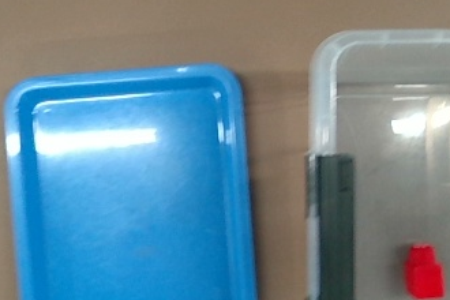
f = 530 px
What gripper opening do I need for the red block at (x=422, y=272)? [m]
0.040 m
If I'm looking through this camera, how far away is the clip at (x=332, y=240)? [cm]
43.9 cm
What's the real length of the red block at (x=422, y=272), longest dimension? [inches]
2.4 in
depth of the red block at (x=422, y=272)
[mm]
572 mm
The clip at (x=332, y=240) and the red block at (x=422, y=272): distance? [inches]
7.6 in
